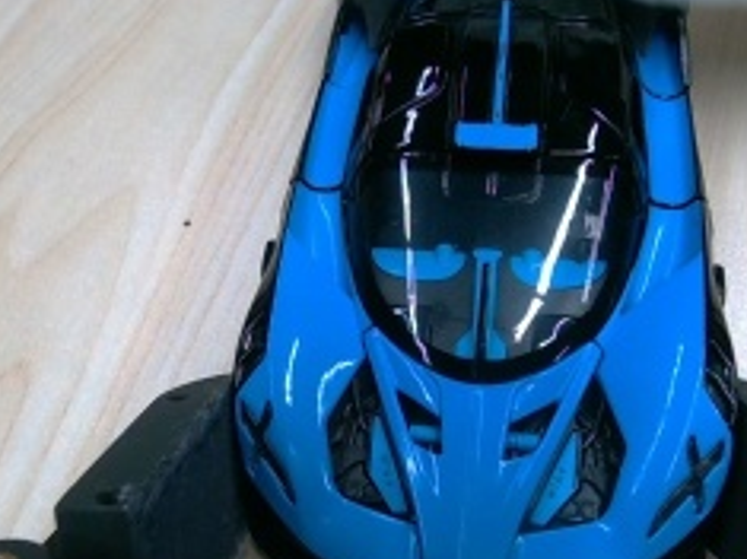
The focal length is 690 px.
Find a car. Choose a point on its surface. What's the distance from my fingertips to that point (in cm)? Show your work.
Where the fingertips would meet: pixel (469, 420), depth: about 11.4 cm
Car: pixel (487, 382), depth: about 8.2 cm
Forward = object depth - fingertip depth = 8.2 - 11.4 = -3.2 cm
Right of the fingertips: about 0.0 cm
Down from the fingertips: about -0.7 cm
Total distance = sqrt(forward^2 + right^2 + down^2) = sqrt((-3.2)^2 + 0.0^2 + (-0.7)^2) = 3.3 cm
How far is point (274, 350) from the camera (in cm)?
8.5
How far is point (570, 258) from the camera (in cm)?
8.6
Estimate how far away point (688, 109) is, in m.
0.097
